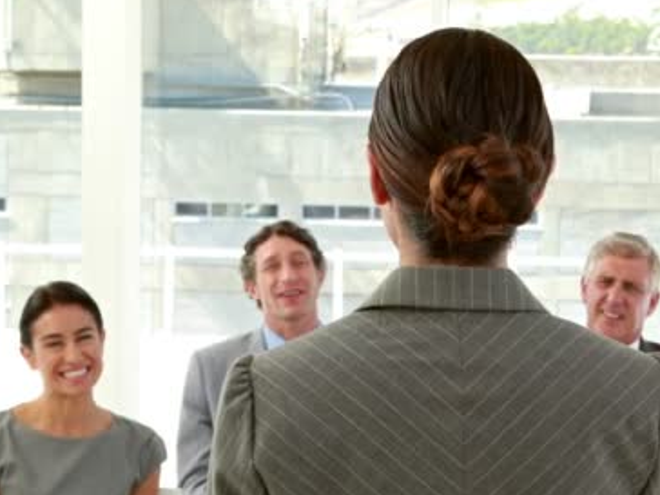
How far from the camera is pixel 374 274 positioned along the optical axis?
7609mm

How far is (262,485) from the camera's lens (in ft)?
3.87

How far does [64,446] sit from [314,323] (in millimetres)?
656

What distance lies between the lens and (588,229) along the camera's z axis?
24.5 ft

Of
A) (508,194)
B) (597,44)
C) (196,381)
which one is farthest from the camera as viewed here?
(597,44)

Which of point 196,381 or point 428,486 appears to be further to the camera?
point 196,381

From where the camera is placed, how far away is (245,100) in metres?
7.59

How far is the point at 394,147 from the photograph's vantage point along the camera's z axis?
1.19m

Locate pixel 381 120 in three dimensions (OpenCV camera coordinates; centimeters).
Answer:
(3, -8, 120)

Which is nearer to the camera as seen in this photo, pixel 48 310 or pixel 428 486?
pixel 428 486

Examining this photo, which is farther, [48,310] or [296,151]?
[296,151]

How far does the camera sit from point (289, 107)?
7558 millimetres

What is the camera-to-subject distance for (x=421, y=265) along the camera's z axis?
4.01ft

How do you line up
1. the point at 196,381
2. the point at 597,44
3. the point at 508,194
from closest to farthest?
the point at 508,194 → the point at 196,381 → the point at 597,44

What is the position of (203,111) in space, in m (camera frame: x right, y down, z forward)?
(-0.52, -0.57, 7.59)

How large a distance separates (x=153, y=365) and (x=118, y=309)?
573 millimetres

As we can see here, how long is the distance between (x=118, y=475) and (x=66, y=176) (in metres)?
3.70

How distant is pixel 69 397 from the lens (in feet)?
14.2

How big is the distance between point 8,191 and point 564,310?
2439mm

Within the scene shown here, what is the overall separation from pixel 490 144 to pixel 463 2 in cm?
644

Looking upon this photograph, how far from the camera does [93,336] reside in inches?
171

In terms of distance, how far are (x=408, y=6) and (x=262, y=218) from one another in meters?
1.08

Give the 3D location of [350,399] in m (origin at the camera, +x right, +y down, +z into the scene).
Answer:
(0.01, 0.10, 1.20)
